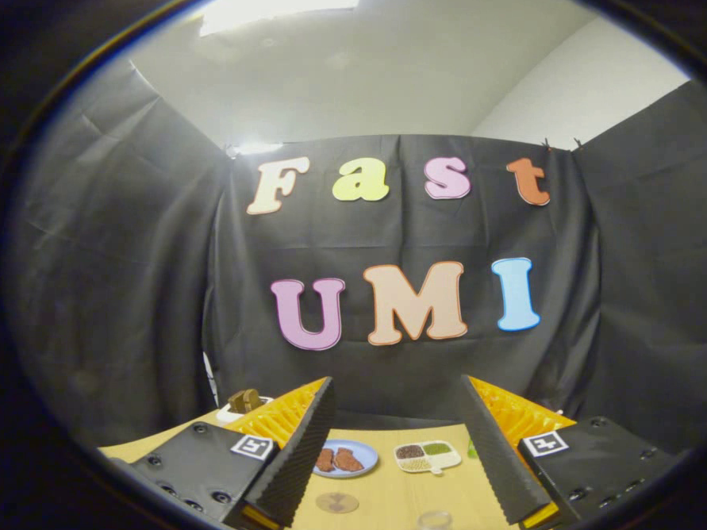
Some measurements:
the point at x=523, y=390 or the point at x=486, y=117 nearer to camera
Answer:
point at x=523, y=390
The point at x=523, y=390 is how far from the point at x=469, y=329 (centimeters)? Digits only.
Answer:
33.8
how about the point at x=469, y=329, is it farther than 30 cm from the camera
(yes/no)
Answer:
Yes
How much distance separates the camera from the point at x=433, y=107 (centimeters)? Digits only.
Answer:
191.1
